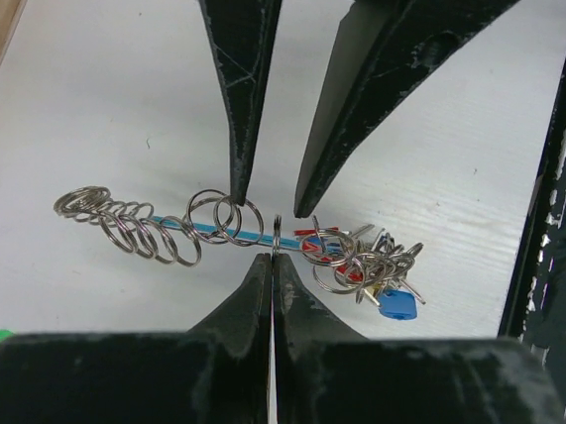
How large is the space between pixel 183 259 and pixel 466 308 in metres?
0.217

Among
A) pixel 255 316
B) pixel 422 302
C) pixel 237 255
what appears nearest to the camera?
pixel 255 316

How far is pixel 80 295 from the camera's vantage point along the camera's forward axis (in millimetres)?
310

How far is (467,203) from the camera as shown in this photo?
11.64 inches

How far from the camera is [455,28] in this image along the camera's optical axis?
0.076 m

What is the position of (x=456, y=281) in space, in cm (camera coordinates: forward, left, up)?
(28.7, -12.9, -5.2)

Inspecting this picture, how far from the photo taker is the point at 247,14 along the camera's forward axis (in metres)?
0.080

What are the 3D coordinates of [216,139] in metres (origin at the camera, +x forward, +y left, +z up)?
(0.321, 0.055, 0.061)

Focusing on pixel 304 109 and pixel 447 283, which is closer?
pixel 447 283

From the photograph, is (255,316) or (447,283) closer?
(255,316)

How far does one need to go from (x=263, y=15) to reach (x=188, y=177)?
249 mm

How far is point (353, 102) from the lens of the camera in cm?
9.8

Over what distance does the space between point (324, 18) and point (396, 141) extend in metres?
0.125

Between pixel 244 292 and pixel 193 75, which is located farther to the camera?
pixel 193 75

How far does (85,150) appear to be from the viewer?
1.083 ft

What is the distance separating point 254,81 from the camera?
0.096 metres

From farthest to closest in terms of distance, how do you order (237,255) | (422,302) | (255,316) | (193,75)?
(193,75), (237,255), (422,302), (255,316)

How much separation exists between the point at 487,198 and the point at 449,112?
74 millimetres

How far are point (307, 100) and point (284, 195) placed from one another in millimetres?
82

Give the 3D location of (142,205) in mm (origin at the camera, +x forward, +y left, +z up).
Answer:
(299, 110, 5)

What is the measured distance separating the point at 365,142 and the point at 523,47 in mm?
151

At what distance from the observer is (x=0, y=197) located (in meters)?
0.330

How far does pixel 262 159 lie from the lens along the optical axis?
1.034ft
